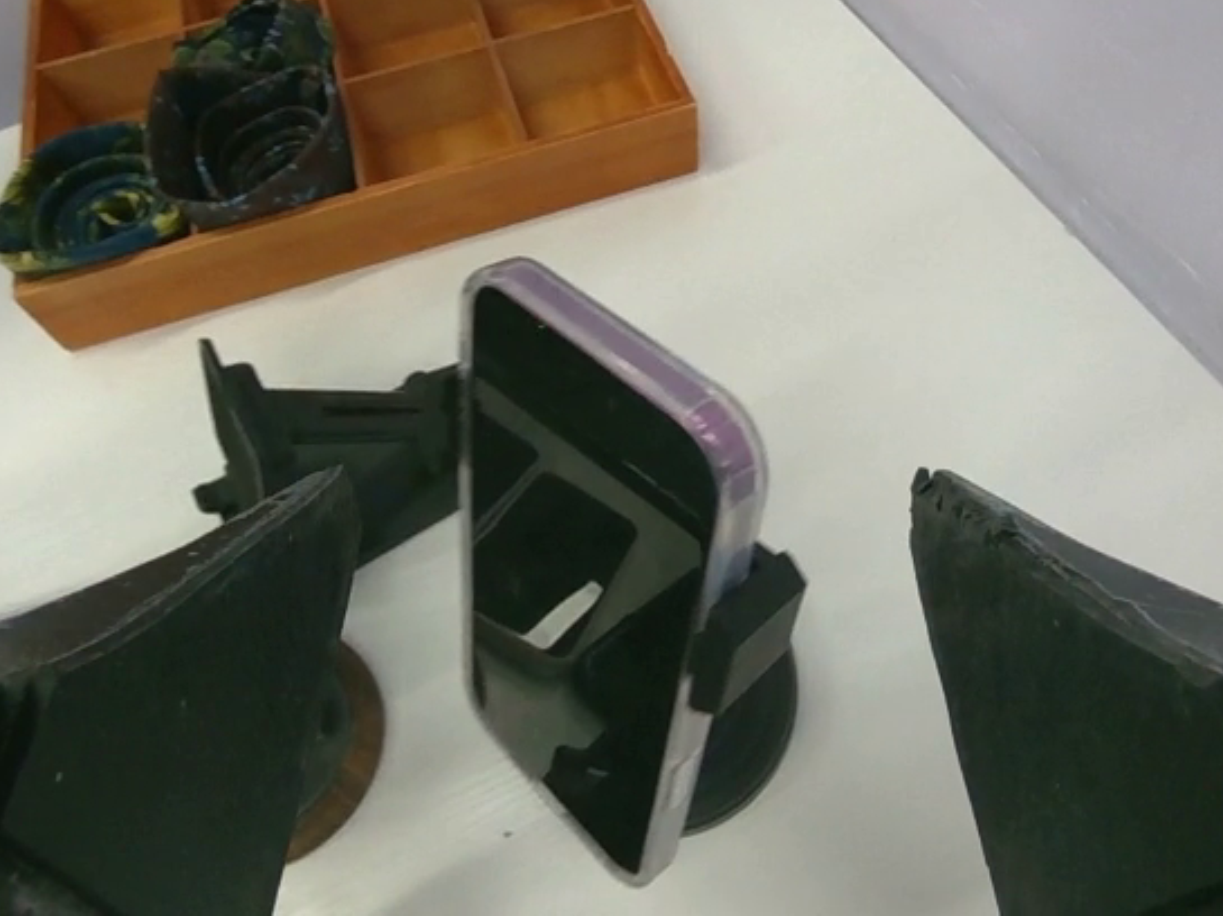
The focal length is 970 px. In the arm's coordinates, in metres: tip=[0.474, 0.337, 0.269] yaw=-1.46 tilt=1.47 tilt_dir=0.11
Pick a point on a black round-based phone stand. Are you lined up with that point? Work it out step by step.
Black round-based phone stand: at (748, 742)
Where the gripper would land, going straight down: (638, 578)
Offset right in the image ≈ 0.035 m
Offset up in the image ≈ 0.018 m (measured in the arm's xy plane; from this camera angle, the point appears below the landing spot)
Image right, in the arm's axes = (cos(yaw), sin(yaw)) = (cos(-1.46), sin(-1.46)) = (0.111, -0.994)
Image up, in the arm's axes = (-sin(yaw), cos(yaw)) = (0.994, 0.111)
Move = offset right × image right + offset up × image up = 0.035 × (0.111, -0.994) + 0.018 × (0.994, 0.111) = (0.022, -0.033) m
New position = tip + move = (0.474, 0.337) + (0.022, -0.033) = (0.496, 0.304) m
Distance to move = √(0.022² + (-0.033)²) = 0.040 m
Lined up (within 0.02 m)? 0.040 ≥ 0.02, so no
